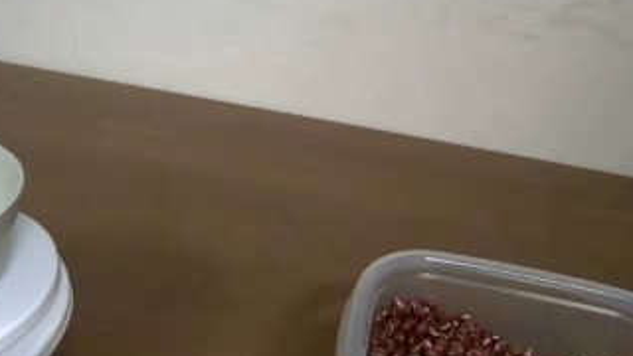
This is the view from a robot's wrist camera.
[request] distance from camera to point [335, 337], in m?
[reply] approximately 0.363 metres
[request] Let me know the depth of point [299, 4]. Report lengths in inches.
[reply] approximately 23.3 inches
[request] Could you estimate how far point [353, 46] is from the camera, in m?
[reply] approximately 0.601 metres
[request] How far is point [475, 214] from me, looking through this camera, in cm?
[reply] approximately 50.6 centimetres
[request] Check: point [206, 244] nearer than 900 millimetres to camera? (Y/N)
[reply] Y
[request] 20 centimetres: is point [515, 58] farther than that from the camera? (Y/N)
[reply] Y
